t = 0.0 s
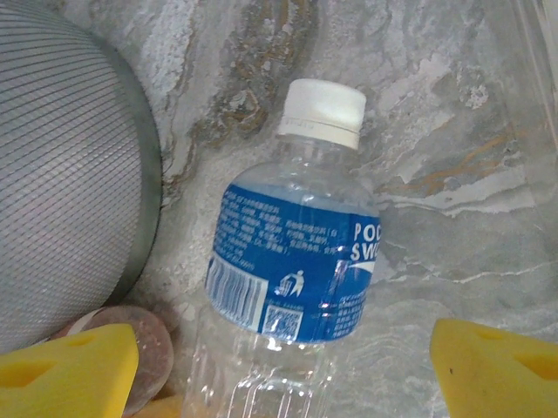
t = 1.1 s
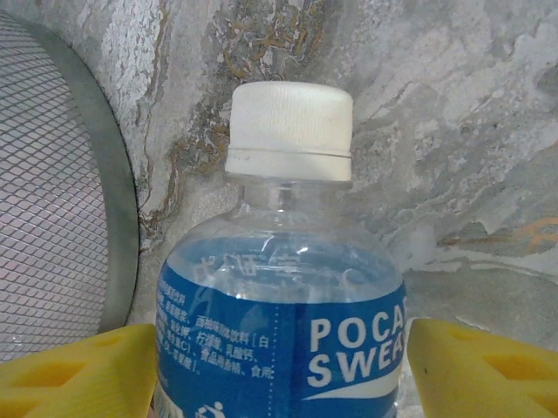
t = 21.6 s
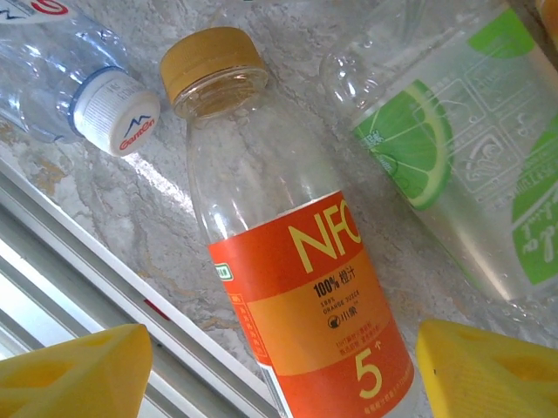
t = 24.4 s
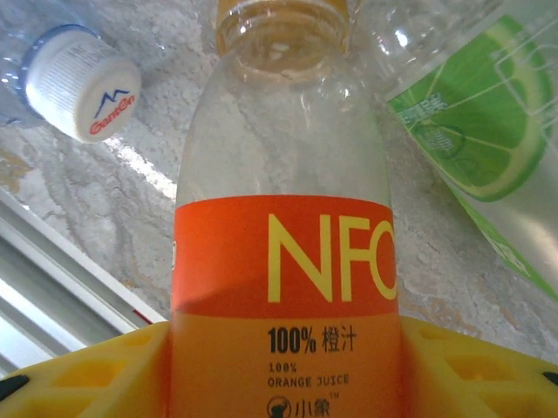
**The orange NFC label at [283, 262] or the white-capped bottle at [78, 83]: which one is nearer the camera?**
The orange NFC label

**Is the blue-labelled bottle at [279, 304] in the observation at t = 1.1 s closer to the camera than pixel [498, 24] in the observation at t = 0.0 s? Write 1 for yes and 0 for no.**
1

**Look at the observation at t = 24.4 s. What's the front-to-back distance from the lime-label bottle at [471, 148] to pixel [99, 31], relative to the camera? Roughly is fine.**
5 centimeters

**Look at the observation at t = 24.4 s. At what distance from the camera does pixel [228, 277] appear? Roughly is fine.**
7 centimeters

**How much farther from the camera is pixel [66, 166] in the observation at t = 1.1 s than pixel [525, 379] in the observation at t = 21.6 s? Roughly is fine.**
6 centimeters

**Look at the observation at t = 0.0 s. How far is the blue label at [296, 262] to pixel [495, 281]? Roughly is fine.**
9 centimeters

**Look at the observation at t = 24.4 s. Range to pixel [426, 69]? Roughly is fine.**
8 centimeters

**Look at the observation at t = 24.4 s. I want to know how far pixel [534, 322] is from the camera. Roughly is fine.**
14 centimeters

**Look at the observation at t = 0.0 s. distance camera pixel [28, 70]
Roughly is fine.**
14 centimeters

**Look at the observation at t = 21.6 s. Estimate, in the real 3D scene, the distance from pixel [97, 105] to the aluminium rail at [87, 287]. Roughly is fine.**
12 centimeters

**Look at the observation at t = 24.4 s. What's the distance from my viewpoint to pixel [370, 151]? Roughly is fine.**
8 centimeters

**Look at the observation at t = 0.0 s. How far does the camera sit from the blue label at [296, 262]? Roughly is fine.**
11 centimeters

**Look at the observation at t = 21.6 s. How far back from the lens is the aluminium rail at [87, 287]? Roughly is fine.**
20 centimeters

